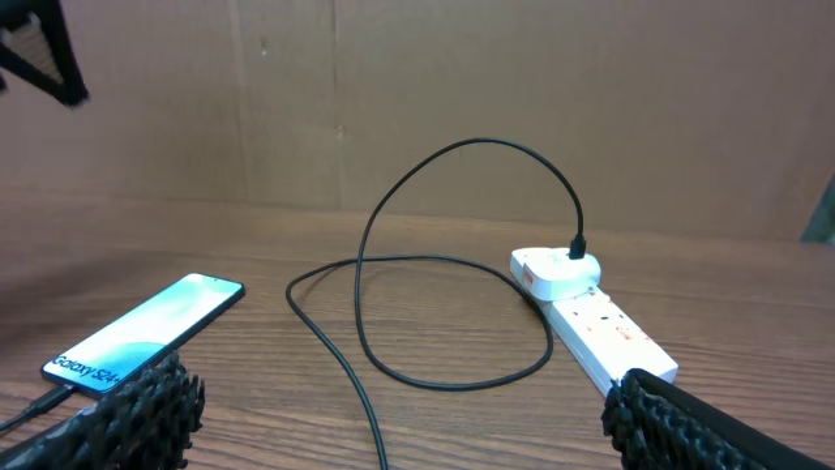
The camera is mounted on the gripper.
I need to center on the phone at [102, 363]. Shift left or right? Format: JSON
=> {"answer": "left"}
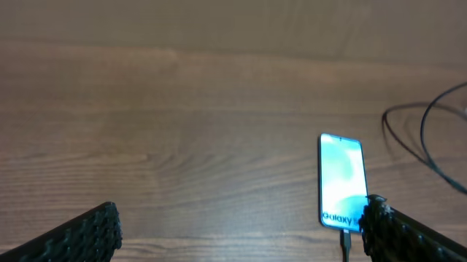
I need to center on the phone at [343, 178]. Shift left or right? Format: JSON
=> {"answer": "right"}
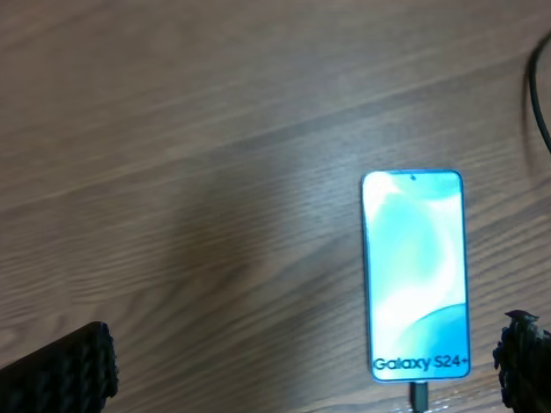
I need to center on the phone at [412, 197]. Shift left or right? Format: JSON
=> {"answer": "right"}
